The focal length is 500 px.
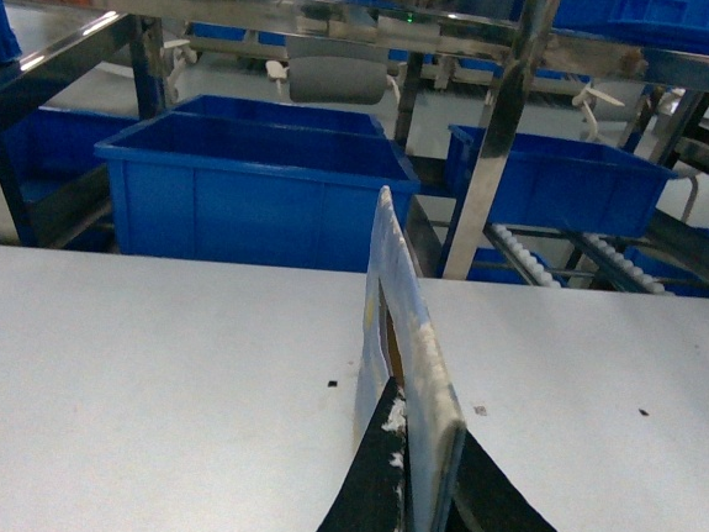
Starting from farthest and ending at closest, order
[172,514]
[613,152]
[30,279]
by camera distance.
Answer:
1. [613,152]
2. [30,279]
3. [172,514]

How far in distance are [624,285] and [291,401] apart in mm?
780

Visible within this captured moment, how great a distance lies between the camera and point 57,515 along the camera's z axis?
1.344 feet

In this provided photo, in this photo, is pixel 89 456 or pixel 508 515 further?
pixel 89 456

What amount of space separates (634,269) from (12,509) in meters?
1.06

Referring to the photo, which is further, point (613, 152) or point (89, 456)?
point (613, 152)

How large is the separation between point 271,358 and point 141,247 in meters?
0.33

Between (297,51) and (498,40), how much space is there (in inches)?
56.12

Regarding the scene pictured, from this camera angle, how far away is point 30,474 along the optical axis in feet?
1.42

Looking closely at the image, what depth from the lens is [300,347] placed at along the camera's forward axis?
0.60 m

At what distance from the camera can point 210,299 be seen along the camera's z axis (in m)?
0.64

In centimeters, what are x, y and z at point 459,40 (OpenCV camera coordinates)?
(11.4, -24.6, 54.5)

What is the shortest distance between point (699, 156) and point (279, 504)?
1.31 m

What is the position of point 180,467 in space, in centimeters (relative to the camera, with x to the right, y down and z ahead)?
(-16.2, 18.8, 45.6)

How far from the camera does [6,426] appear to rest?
1.538 ft

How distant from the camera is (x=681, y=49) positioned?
595mm

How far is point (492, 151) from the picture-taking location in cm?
62.6

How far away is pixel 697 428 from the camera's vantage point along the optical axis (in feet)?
1.88

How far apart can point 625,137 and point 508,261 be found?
607 millimetres

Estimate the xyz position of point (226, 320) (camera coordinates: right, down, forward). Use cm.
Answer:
(-15.9, 6.8, 62.0)

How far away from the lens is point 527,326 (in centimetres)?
68.2

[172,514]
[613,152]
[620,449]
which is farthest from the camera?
[613,152]

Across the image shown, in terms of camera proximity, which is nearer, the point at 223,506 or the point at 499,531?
the point at 499,531
